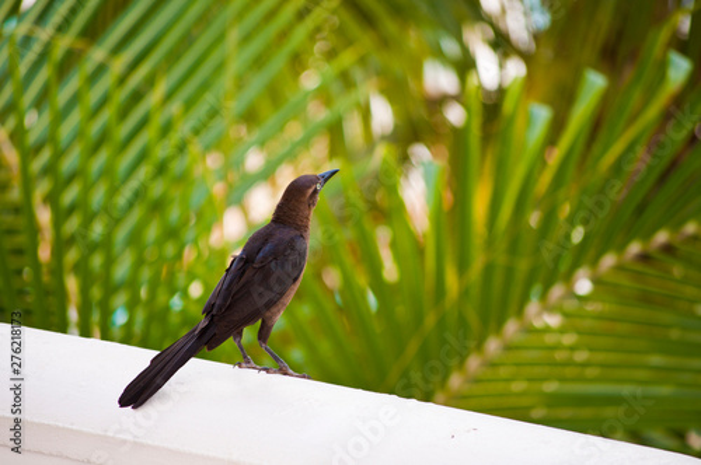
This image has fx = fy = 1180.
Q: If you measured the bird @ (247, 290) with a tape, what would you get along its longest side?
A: Approximately 30.0 centimetres.
